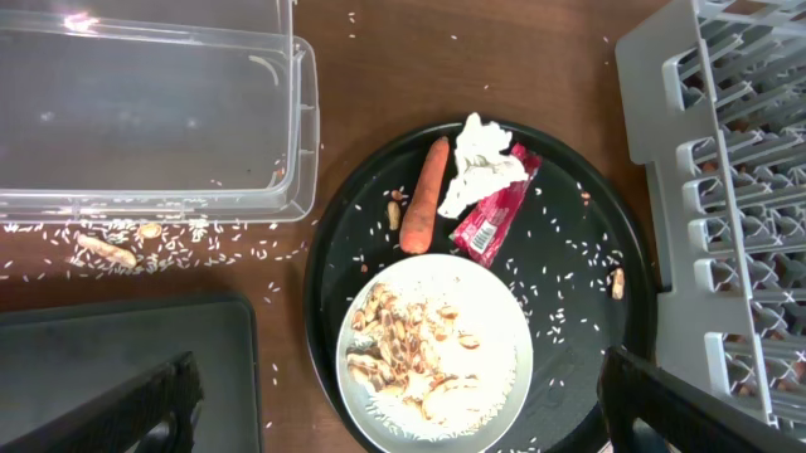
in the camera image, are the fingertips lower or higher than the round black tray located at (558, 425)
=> The fingertips are higher in the camera image.
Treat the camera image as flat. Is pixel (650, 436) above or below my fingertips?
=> In the camera image, pixel (650, 436) is below the fingertips.
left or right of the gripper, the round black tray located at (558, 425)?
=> Right, as far as I can tell.
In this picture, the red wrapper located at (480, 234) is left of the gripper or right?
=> Right, as far as I can tell.
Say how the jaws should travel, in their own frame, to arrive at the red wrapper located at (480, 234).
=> Shift 7.7 cm right, 11.7 cm down and 29.8 cm forward.
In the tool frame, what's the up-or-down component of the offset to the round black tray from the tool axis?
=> Offset is 28.6 cm down.
